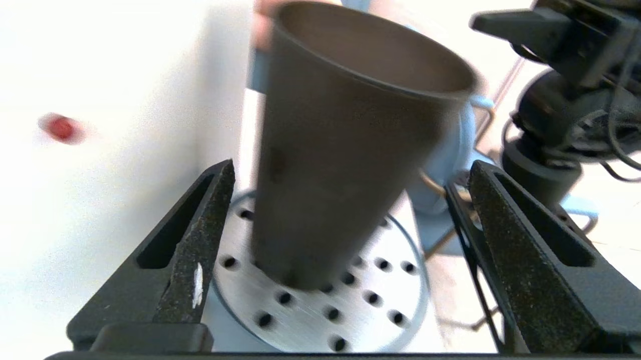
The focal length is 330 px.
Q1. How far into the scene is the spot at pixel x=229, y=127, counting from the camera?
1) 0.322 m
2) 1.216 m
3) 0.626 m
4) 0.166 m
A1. 4) 0.166 m

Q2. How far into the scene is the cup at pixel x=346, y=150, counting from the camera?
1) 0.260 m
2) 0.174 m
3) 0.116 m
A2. 3) 0.116 m

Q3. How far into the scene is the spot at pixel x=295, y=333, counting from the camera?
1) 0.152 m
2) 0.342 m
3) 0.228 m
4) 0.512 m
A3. 1) 0.152 m

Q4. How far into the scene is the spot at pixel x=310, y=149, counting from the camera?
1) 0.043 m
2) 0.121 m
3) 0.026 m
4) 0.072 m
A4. 2) 0.121 m

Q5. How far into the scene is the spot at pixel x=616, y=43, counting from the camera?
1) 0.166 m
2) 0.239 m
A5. 2) 0.239 m

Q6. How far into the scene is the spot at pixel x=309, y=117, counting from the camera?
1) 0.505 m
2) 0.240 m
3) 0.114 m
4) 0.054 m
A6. 3) 0.114 m

